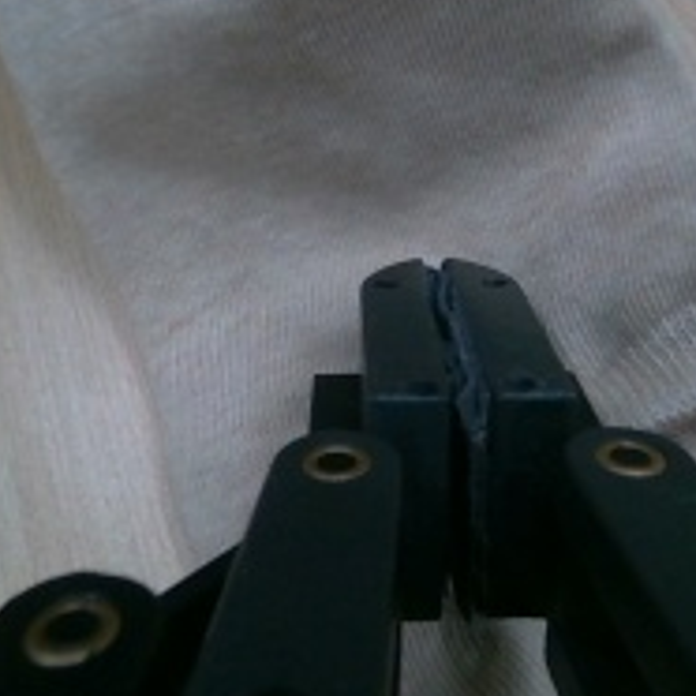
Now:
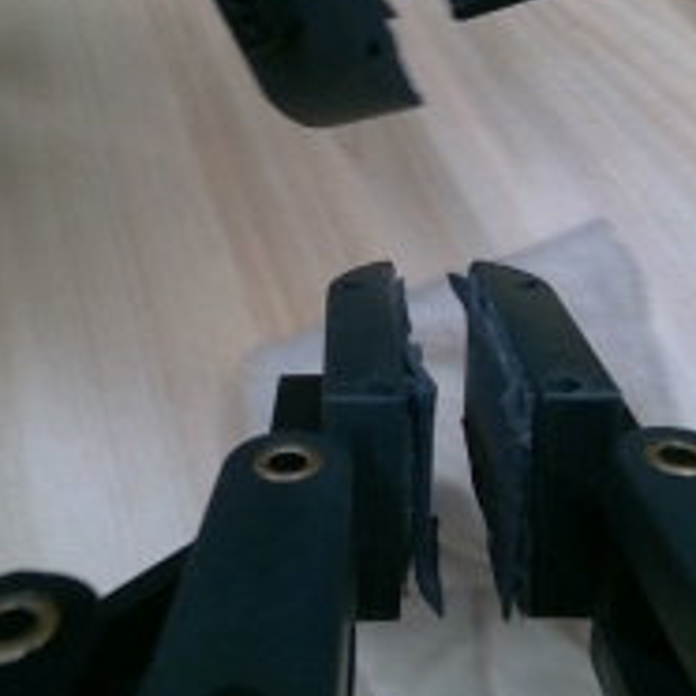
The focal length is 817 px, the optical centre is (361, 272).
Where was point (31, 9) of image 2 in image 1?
out of view
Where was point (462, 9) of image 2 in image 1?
moved
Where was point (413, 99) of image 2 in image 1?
moved
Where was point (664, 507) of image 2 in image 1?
on the gripper
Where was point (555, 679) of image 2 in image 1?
hidden
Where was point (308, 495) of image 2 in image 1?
on the gripper
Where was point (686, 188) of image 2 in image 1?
out of view
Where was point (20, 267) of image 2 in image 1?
out of view
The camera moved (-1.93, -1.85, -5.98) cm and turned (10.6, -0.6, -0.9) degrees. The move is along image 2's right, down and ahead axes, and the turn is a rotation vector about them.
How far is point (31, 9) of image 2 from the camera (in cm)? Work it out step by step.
Same point in image 1: out of view, so can't triangulate
Estimated depth ≈ 28.5 cm
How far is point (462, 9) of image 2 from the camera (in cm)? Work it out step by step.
Same point in image 1: it moved, so can't triangulate
Estimated depth ≈ 16.1 cm
